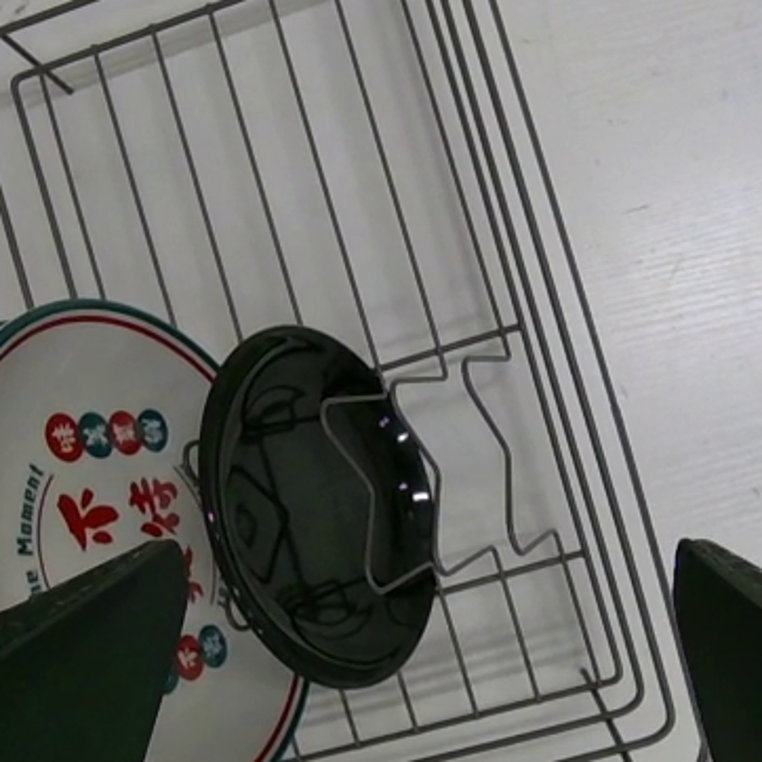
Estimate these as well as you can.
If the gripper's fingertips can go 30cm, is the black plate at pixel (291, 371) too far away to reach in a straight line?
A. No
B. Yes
A

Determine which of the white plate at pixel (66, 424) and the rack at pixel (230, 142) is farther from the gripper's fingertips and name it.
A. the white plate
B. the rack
B

